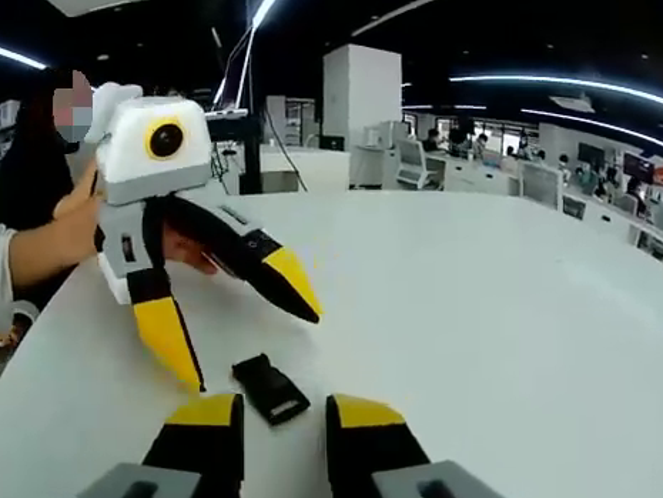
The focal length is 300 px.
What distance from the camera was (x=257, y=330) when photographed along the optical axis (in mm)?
196

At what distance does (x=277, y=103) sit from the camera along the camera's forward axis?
514.3cm

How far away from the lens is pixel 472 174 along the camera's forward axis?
9.228 ft

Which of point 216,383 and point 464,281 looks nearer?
point 216,383

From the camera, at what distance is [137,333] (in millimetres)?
169

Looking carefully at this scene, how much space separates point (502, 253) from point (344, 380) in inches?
14.58

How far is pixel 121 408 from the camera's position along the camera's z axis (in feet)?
0.359

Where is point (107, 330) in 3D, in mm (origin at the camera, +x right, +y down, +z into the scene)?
(-156, 56, 164)

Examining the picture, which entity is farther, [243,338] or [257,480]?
[243,338]

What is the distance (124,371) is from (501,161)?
338.0cm

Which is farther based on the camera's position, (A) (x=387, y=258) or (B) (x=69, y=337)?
(A) (x=387, y=258)

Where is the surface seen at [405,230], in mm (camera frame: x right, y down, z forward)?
(117, -30, 465)

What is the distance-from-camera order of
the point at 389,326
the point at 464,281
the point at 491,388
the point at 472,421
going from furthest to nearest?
the point at 464,281 → the point at 389,326 → the point at 491,388 → the point at 472,421

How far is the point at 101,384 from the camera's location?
0.391 feet

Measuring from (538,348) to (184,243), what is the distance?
0.298 meters

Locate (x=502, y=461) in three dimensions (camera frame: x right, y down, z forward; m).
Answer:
(0.092, 0.103, 0.106)

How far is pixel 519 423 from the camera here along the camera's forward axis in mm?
129

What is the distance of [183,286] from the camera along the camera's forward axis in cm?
24.0

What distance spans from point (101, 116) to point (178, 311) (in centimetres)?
13.9

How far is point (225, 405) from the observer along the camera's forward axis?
3.71 inches

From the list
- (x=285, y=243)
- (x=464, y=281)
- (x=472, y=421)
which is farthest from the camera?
(x=285, y=243)

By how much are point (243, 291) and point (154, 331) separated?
119 millimetres

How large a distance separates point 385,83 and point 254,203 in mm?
4906
